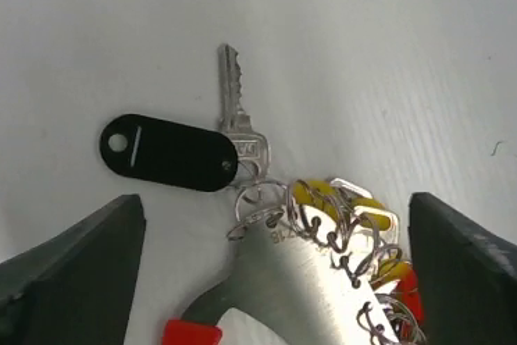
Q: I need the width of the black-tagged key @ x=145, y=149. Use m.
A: ~0.021 meters.
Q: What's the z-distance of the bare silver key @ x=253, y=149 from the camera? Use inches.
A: ~8.0 inches.
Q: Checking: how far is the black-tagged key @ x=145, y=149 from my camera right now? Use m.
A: ~0.186 meters.
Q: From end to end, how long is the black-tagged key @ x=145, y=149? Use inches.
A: ~1.9 inches.
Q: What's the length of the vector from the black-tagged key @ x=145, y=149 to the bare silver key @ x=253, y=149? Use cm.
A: ~4.0 centimeters.
